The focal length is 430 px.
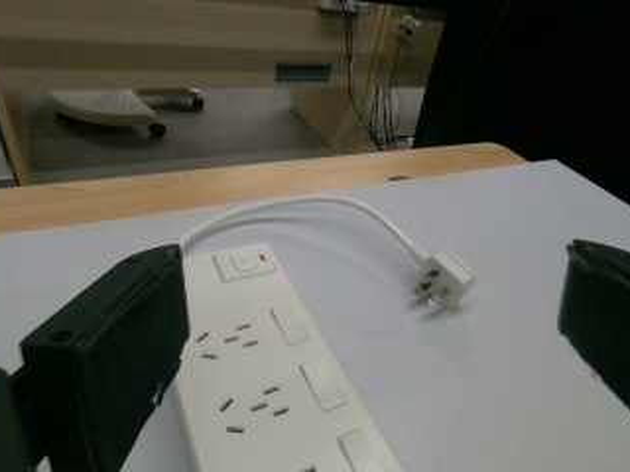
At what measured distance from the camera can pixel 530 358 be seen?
29.3 centimetres

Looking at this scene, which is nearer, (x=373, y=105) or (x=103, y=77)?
(x=103, y=77)

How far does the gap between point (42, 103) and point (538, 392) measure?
2.085 m

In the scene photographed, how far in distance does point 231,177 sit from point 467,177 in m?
0.273

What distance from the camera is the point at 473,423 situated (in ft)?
0.812

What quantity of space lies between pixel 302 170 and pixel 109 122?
1403 millimetres

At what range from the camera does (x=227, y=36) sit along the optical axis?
129.3cm

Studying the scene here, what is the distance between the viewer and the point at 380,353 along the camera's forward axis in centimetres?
27.9

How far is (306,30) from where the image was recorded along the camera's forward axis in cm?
137.1

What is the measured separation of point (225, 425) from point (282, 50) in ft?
4.507

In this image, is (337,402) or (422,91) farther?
(422,91)

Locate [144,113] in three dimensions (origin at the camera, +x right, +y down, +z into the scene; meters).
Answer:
(-0.649, -0.471, 1.651)

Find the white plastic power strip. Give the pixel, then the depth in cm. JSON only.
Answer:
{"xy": [278, 374], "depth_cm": 22.7}

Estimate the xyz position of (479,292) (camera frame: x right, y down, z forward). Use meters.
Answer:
(0.133, 0.045, 0.341)

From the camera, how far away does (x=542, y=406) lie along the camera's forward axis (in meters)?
0.264

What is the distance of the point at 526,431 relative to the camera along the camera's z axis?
0.813 feet

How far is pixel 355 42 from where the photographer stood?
145.9cm

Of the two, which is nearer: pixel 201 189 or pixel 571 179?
pixel 201 189
